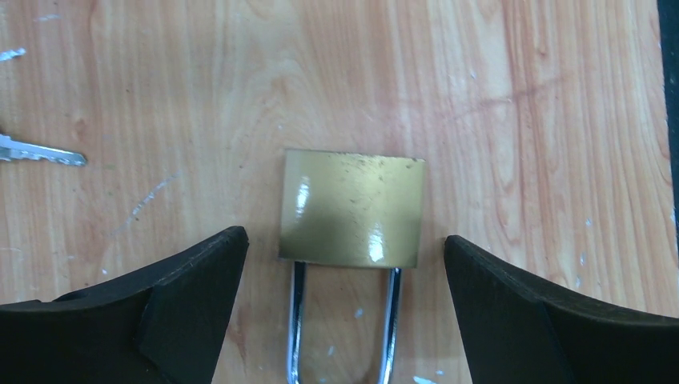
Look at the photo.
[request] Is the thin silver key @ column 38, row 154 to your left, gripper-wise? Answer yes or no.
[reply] Yes.
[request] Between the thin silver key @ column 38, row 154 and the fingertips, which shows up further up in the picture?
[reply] In the picture, the thin silver key @ column 38, row 154 appears further up.
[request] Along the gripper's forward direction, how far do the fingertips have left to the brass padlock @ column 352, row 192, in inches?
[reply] Still 0.4in.
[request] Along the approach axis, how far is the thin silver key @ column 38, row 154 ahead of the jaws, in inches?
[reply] About 1.0in.
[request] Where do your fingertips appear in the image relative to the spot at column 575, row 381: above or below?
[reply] In the image, the fingertips are above the spot at column 575, row 381.
